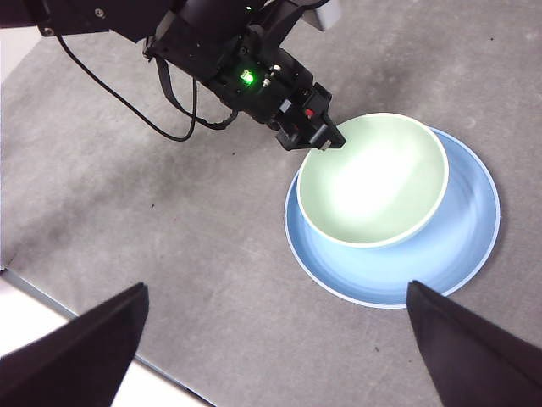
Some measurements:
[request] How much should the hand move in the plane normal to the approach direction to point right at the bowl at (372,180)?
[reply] Right: 3.9 inches, down: 2.0 inches
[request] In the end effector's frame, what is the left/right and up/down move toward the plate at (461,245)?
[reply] Right: 6.7 inches, down: 3.7 inches
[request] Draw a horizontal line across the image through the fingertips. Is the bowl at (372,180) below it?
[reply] No
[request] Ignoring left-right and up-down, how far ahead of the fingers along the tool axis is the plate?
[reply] About 8.3 inches
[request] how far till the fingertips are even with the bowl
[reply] About 10.9 inches
